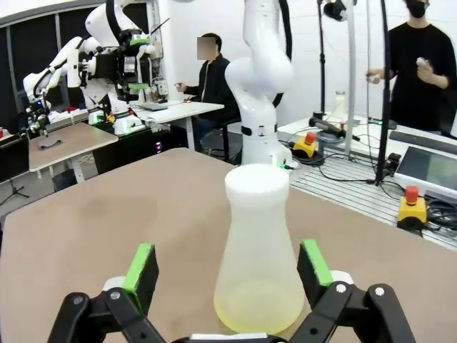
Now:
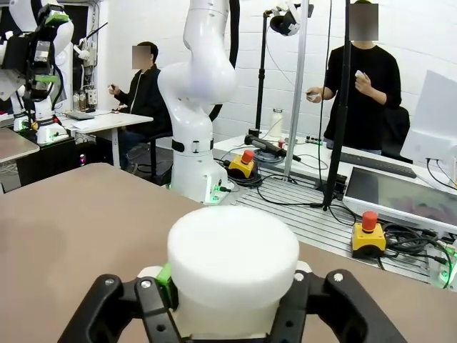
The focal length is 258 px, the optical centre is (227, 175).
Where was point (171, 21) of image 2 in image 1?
[231, 10]
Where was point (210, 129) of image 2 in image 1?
[273, 115]
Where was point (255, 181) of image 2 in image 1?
[317, 160]
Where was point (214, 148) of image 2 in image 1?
[279, 131]
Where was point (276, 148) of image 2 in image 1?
[337, 129]
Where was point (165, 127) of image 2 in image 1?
[235, 113]
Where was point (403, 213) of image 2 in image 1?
[448, 190]
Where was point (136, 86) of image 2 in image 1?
[205, 75]
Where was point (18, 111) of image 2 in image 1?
[92, 107]
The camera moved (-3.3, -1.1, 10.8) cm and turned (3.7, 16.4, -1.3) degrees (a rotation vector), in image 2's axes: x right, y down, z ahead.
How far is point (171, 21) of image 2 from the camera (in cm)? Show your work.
Match in image 1: (231, 10)
Lens distortion: too large to triangulate
Estimated depth ≈ 293.0 cm
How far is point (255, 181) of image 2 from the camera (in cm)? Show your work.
Match in image 1: (317, 160)
Lens distortion: too large to triangulate
Estimated depth ≈ 90.4 cm
